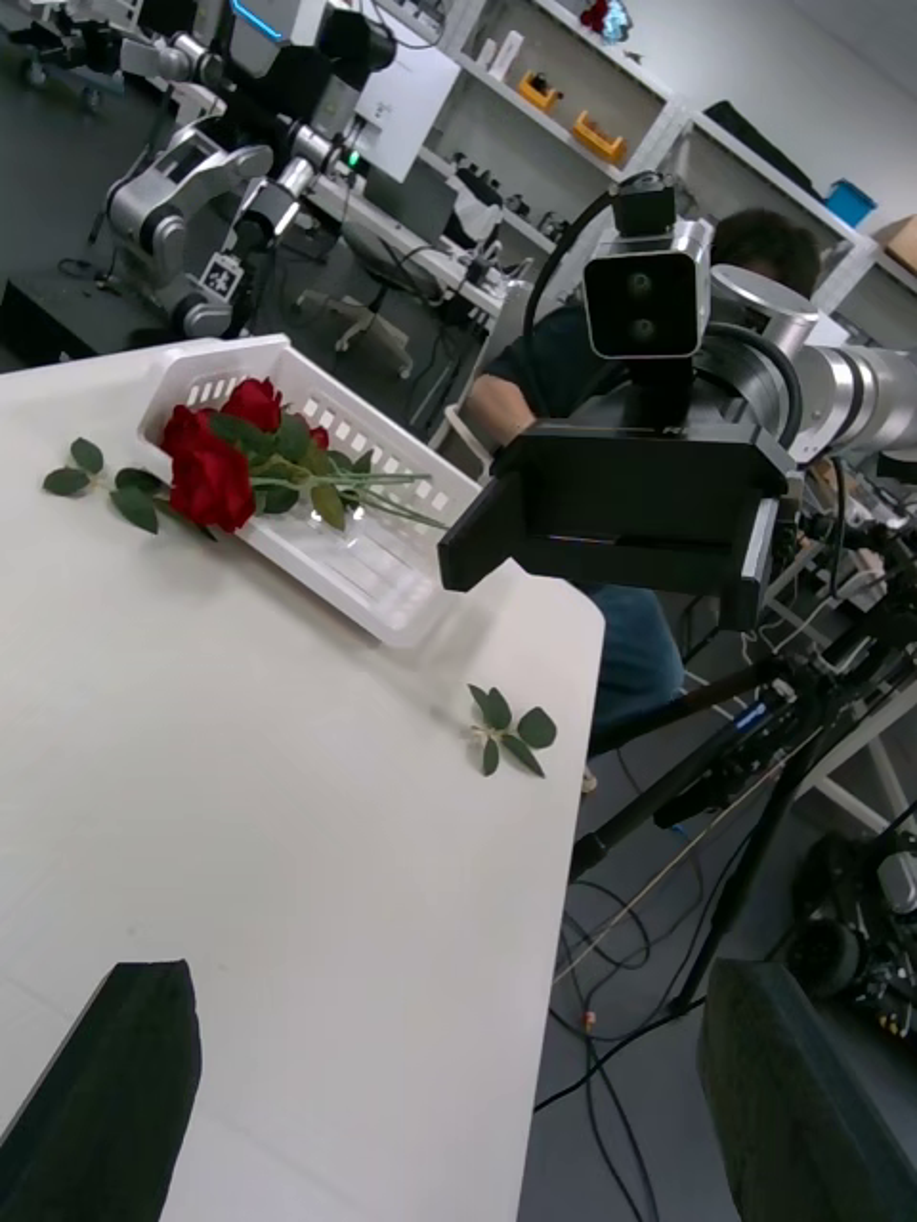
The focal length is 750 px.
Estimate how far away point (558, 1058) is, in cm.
147.5
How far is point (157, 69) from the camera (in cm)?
193.1
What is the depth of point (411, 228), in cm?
288.9
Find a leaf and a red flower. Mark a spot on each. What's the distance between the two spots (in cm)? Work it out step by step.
Leaf: pixel (535, 728), depth ≈ 79.5 cm
Red flower: pixel (253, 401), depth ≈ 76.3 cm
Difference across the image ≈ 44.7 cm
Depth difference = 79.5 − 76.3 = 3.2 cm
Total distance = √(difference across the image² + depth difference²) = √(44.7² + 3.2²) = 44.8 cm
